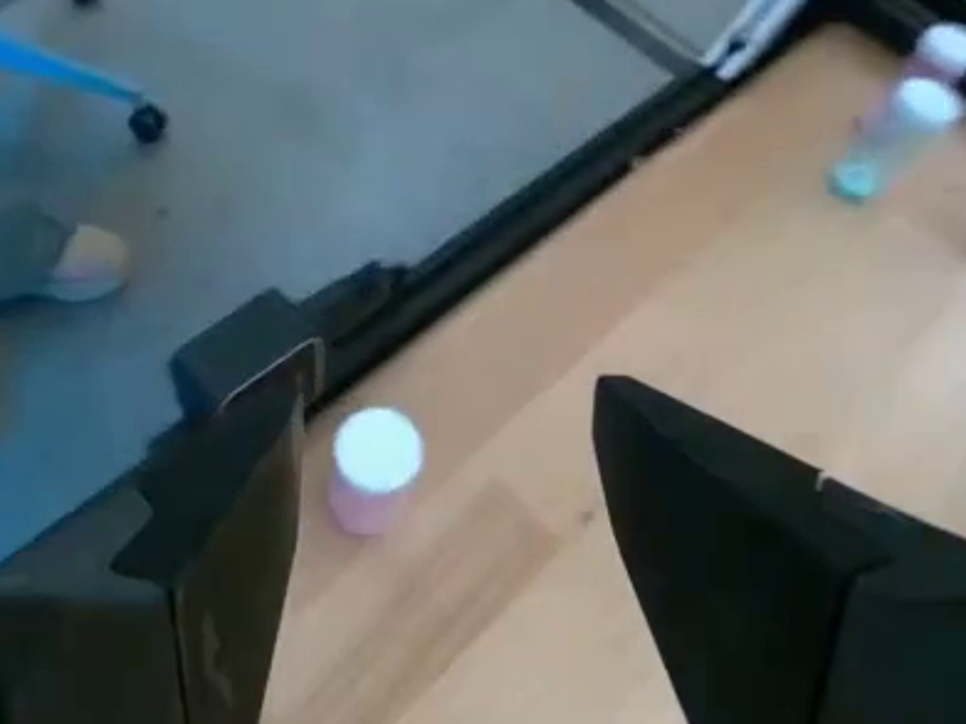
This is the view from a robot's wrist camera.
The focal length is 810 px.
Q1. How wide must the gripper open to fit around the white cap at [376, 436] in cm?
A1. About 3 cm, judging by the image.

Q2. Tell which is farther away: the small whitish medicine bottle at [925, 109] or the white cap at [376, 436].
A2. I'd go with the small whitish medicine bottle.

